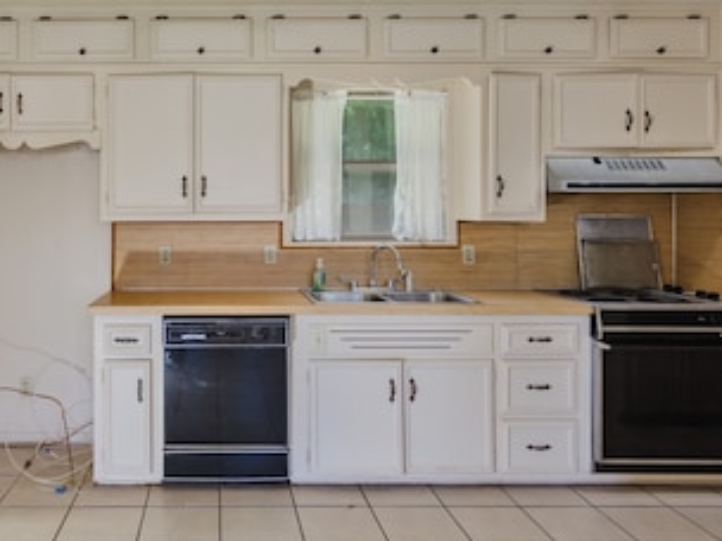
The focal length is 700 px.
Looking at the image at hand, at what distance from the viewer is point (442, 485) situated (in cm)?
354

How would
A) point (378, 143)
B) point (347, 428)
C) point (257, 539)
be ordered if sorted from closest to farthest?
point (257, 539) → point (347, 428) → point (378, 143)

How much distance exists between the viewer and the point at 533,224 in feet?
13.7

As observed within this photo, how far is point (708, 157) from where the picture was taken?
4007 millimetres

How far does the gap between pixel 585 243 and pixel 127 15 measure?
280cm

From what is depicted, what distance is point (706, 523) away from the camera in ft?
11.0

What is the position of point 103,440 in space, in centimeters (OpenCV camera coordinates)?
(-125, 82, 319)

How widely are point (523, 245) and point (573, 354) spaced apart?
0.80 meters

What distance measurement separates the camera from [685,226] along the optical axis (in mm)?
4297

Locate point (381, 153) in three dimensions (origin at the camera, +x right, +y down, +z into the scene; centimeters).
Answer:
(8, -67, 402)

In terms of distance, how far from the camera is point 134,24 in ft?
11.2

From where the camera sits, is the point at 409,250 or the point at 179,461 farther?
the point at 409,250

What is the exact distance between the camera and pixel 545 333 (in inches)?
141

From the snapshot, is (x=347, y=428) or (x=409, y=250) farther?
(x=409, y=250)

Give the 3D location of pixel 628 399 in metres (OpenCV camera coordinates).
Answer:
(1.22, 0.61, 3.65)

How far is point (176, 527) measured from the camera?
9.32ft

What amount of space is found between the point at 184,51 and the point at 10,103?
3.10 feet

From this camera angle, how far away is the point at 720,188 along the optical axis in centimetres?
385

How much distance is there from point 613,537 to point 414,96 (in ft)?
7.73

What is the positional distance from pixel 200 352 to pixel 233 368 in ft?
0.58

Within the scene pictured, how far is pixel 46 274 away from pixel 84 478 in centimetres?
119

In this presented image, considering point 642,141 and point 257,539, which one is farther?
point 642,141

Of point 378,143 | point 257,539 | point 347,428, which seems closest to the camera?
point 257,539
